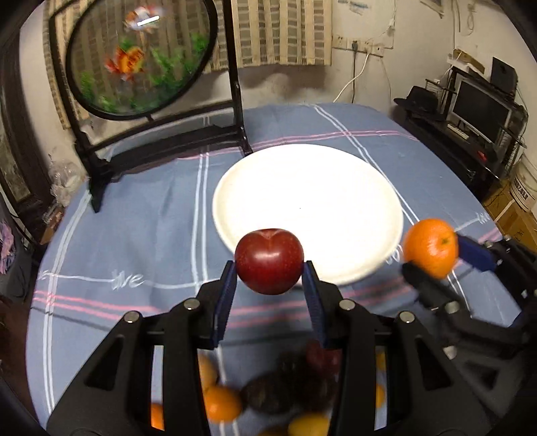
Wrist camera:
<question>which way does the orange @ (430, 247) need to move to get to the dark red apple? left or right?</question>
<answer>left</answer>
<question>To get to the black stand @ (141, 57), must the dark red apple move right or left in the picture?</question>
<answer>left</answer>
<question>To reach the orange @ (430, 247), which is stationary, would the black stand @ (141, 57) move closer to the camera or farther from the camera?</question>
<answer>closer</answer>
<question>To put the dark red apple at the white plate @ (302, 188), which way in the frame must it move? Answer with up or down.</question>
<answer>up</answer>
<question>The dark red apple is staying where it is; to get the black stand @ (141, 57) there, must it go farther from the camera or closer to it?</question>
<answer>closer</answer>
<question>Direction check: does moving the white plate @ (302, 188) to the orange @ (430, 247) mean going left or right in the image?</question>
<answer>right</answer>
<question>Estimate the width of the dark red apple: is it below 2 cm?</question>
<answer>nope</answer>
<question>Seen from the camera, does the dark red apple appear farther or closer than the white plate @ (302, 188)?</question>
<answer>closer</answer>
